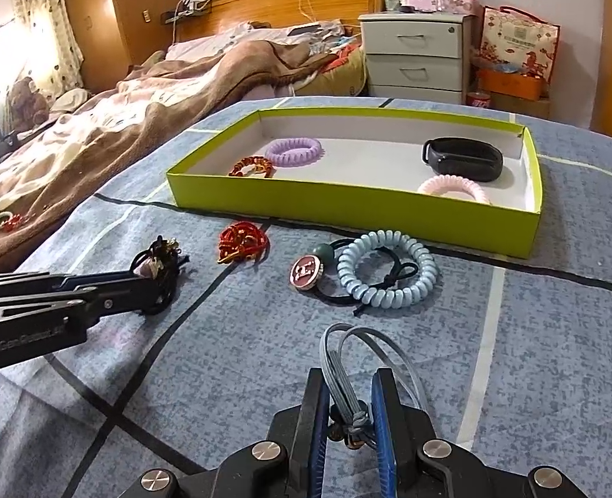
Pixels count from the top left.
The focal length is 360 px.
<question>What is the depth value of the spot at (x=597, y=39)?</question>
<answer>101.5 centimetres</answer>
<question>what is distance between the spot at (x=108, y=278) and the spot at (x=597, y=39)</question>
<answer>189.0 centimetres</answer>
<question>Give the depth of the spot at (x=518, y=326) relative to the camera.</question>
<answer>15.1 centimetres</answer>
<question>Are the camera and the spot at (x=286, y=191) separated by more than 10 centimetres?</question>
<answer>yes</answer>
